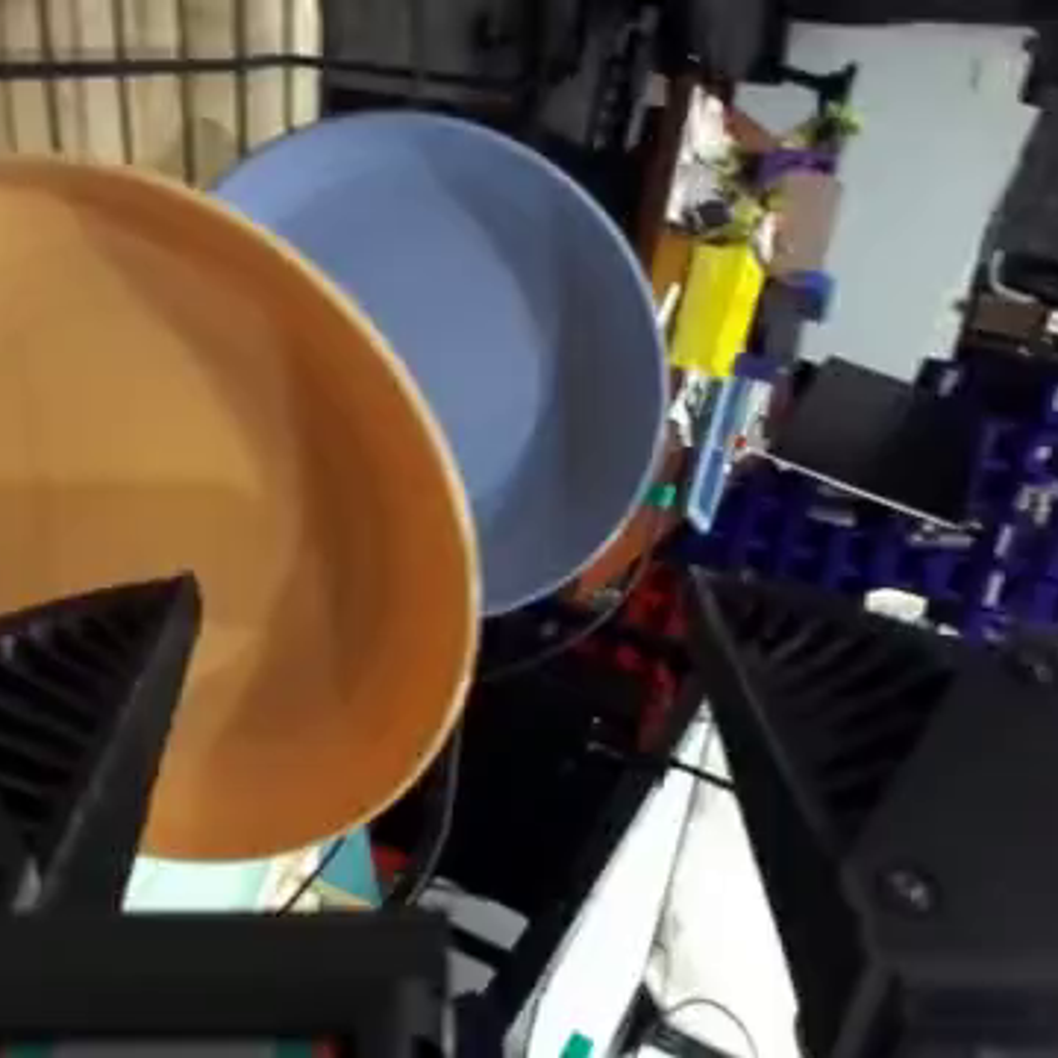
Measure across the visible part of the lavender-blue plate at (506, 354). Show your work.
Real span ≈ 15.5 cm
Opposite edges: (354, 115), (618, 521)
Apparent span = √((618 - 354)² + (521 - 115)²) = 484 px
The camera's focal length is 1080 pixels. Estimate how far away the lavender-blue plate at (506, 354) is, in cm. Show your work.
Distance from the camera = focal length × real span / apparent span = 1080 × 15.5 / 484 = 34.6 cm
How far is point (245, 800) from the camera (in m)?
0.27
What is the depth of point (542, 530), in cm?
37.4
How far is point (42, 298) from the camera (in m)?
0.25
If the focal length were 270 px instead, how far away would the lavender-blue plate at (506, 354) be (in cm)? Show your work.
Distance from the camera = focal length × real span / apparent span = 270 × 15.5 / 484 = 8.6 cm
